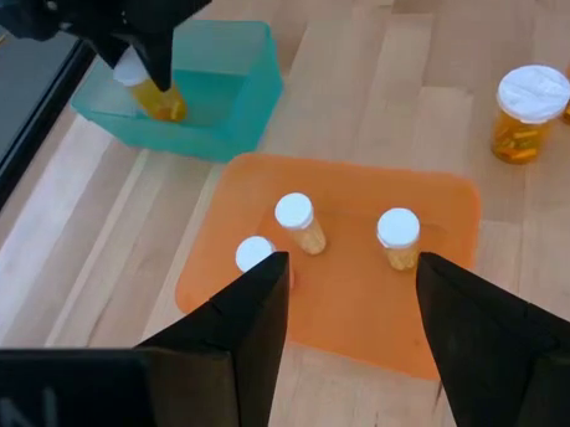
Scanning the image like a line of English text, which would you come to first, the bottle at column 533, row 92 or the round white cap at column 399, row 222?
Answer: the round white cap
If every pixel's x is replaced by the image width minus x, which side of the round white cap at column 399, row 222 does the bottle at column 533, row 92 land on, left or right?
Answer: left
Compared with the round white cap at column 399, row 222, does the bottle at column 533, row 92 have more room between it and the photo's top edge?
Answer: no
